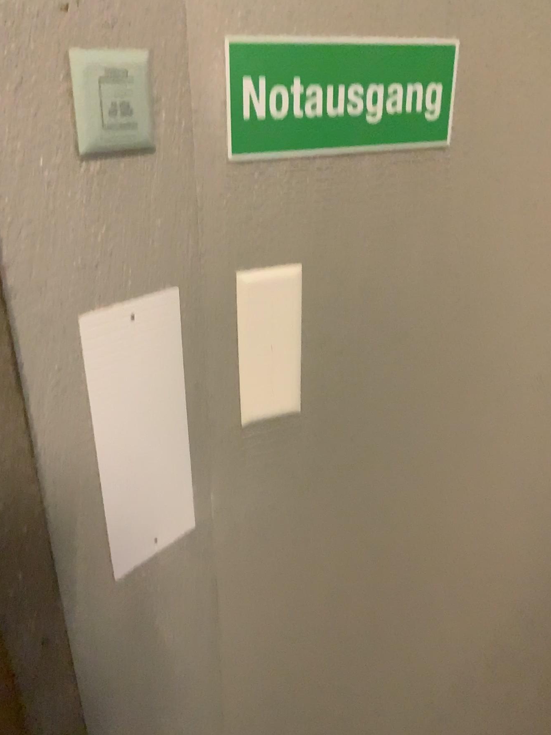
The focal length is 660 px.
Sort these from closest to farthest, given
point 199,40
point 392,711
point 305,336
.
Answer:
point 199,40 → point 305,336 → point 392,711

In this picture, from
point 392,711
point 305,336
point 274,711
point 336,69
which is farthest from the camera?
point 392,711

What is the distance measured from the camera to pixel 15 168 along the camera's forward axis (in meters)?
0.56

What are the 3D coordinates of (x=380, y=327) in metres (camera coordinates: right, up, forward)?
(0.15, 0.05, 0.92)

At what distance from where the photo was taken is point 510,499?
118 centimetres

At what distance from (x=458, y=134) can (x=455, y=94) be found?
0.05 metres

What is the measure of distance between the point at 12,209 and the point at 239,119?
0.89 feet

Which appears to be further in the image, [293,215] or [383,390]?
[383,390]

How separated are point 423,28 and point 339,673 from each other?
3.38 ft

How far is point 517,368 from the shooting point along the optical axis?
106 centimetres

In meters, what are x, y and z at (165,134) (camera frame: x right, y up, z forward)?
(-0.11, 0.24, 0.67)

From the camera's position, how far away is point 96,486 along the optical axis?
2.40ft

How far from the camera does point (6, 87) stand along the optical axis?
535 mm

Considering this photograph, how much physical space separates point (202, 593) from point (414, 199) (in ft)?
2.04

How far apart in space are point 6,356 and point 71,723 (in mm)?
452

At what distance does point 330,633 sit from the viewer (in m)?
1.14

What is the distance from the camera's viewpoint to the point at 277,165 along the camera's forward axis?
2.49 ft

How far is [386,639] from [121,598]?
597mm

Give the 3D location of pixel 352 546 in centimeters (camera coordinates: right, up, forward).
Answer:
(12, -29, 106)

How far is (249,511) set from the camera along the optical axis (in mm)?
935

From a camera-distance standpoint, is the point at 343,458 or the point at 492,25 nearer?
the point at 492,25

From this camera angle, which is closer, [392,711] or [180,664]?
[180,664]

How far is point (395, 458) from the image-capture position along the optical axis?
1.03 metres
